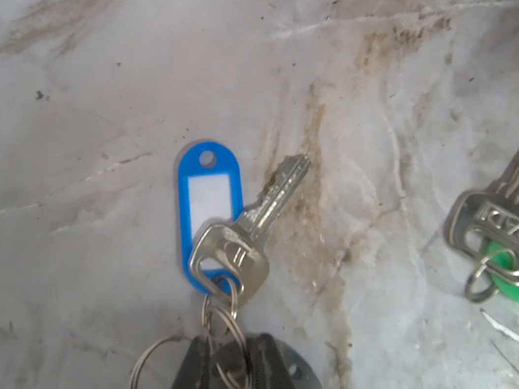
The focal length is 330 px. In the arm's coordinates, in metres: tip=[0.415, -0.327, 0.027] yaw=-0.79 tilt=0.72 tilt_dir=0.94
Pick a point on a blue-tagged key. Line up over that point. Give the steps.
Blue-tagged key: at (227, 255)
Where the gripper would land: (230, 351)
Offset right in the picture ~ -0.001 m
Offset up in the picture ~ 0.028 m
Picture right, in the arm's axes = (cos(yaw), sin(yaw)) = (cos(-0.79), sin(-0.79)) = (0.704, -0.710)
Picture up, in the arm's axes = (-sin(yaw), cos(yaw)) = (0.710, 0.704)
Move = offset right * picture right + offset up * picture up = -0.001 * (0.704, -0.710) + 0.028 * (0.710, 0.704) = (0.019, 0.020) m
New position = tip + move = (0.415, -0.327) + (0.019, 0.020) = (0.434, -0.307) m
Length of the move = sqrt(0.019**2 + 0.020**2) = 0.028 m
Lined up before moving (within 0.02 m)? 0.028 >= 0.02, so no
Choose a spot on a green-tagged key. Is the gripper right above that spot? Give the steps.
Green-tagged key: at (504, 231)
Where the gripper would land: (230, 351)
Offset right in the picture ~ 0.085 m
Offset up in the picture ~ 0.033 m
Picture right, in the arm's axes = (cos(yaw), sin(yaw)) = (cos(-0.79), sin(-0.79)) = (0.704, -0.710)
Picture up, in the arm's axes = (-sin(yaw), cos(yaw)) = (0.710, 0.704)
Move = offset right * picture right + offset up * picture up = 0.085 * (0.704, -0.710) + 0.033 * (0.710, 0.704) = (0.083, -0.037) m
New position = tip + move = (0.415, -0.327) + (0.083, -0.037) = (0.498, -0.364) m
Length of the move = sqrt(0.083**2 + (-0.037)**2) = 0.091 m
Lined up (within 0.02 m)? 0.091 >= 0.02, so no
